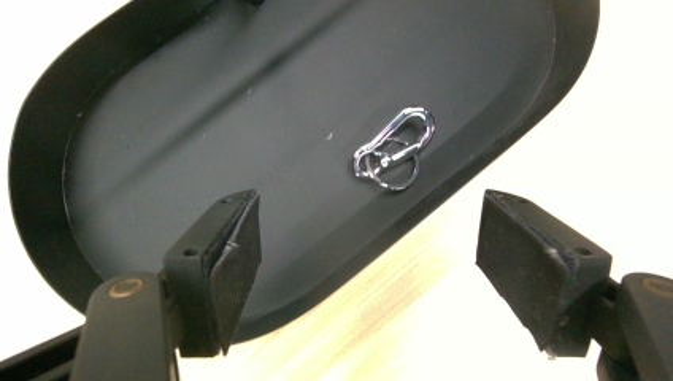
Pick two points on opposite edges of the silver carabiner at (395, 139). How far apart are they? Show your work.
Real span: about 4.5 cm
Opposite edges: (378, 184), (408, 108)
Span in pixels = sqrt((408 - 378)^2 + (184 - 108)^2) = 82 px
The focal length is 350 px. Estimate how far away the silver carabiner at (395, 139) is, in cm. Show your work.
Distance from the camera = focal length * real span / span in pixels = 350 * 4.5 / 82 = 19.2 cm
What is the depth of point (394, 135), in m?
0.186
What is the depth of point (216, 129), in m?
0.177
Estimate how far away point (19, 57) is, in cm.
16.8
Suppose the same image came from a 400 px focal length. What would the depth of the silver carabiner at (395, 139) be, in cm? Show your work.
Distance from the camera = focal length * real span / span in pixels = 400 * 4.5 / 82 = 22.0 cm
